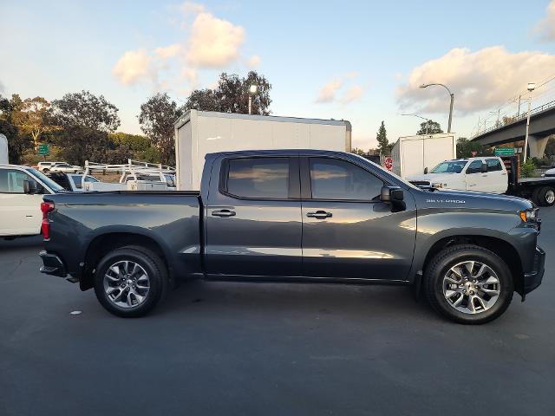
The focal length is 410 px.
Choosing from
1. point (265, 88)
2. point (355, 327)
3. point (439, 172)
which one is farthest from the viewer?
point (265, 88)

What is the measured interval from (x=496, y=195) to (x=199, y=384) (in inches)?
144

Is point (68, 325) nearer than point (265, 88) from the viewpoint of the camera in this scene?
Yes

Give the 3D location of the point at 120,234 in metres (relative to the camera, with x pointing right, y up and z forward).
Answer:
(-1.83, -0.31, 4.75)

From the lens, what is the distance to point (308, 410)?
2822 mm

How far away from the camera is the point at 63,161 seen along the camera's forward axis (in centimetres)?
5153

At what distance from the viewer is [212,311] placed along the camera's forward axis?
4875mm

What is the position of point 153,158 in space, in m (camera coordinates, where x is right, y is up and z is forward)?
(-14.48, 5.80, 47.44)

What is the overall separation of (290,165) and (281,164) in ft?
0.35

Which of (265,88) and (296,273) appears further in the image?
(265,88)

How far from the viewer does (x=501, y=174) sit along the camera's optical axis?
1648cm

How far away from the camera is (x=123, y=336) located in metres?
4.14

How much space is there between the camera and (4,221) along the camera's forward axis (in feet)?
28.2

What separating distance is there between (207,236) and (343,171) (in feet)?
5.55

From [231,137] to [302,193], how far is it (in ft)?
23.8

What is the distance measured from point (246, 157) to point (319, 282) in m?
1.66

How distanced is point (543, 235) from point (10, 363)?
1118 centimetres

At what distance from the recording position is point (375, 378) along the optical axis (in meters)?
3.27

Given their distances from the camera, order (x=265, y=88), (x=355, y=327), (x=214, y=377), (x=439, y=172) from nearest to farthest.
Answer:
(x=214, y=377) < (x=355, y=327) < (x=439, y=172) < (x=265, y=88)

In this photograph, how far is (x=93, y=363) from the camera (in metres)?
3.54

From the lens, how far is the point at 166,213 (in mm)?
4590

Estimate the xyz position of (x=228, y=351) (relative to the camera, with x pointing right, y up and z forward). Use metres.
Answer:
(-0.45, -1.33, 3.78)
